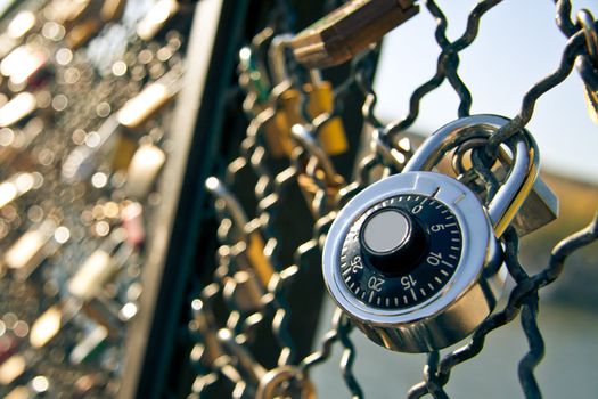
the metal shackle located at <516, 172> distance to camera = 14.2 inches
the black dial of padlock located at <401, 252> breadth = 1.4 inches
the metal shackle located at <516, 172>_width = 1.3 inches
